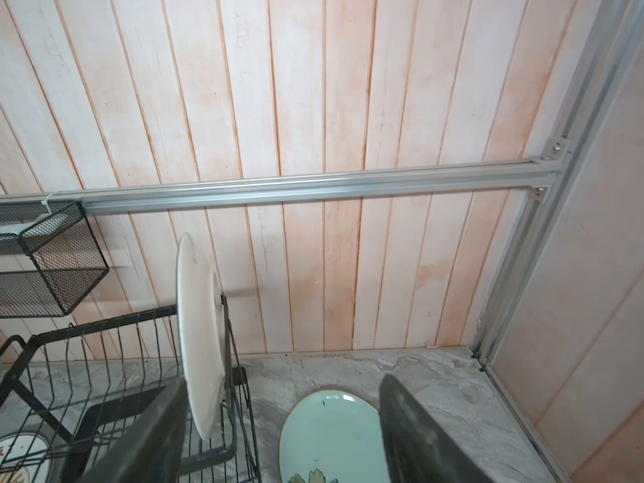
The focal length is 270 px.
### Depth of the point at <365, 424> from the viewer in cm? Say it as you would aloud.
Forty-nine centimetres.

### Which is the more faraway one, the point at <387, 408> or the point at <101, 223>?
The point at <101, 223>.

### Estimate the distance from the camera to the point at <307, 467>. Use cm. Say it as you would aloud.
Forty-three centimetres.

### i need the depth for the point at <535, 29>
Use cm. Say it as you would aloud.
Forty centimetres.

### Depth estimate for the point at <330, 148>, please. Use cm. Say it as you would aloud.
Forty-four centimetres.

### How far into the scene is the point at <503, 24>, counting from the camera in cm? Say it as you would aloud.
Thirty-nine centimetres.

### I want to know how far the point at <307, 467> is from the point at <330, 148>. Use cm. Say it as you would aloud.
Forty-eight centimetres.

